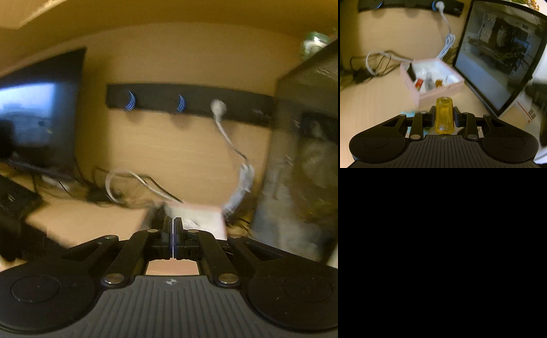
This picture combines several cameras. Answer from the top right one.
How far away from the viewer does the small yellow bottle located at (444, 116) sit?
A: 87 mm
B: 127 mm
B
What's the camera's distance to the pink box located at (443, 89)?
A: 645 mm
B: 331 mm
B
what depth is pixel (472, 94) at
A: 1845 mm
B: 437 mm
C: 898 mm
B
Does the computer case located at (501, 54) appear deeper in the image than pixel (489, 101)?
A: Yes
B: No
B
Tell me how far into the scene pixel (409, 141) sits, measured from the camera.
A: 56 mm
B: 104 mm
A
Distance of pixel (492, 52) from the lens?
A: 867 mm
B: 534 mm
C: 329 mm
C
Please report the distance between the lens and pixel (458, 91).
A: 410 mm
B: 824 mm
A
